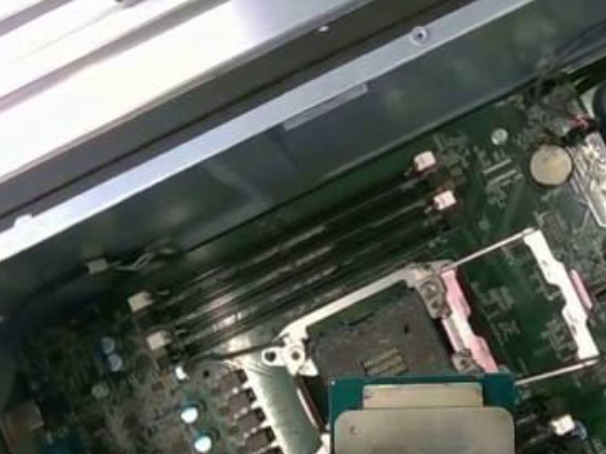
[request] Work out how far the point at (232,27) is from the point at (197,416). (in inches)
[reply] 7.8 inches
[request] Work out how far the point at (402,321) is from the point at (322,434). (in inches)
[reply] 2.5 inches
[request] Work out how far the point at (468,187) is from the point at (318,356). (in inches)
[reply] 4.3 inches
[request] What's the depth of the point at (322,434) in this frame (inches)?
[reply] 12.1 inches
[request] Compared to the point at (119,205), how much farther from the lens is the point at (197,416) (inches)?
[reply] 5.1 inches
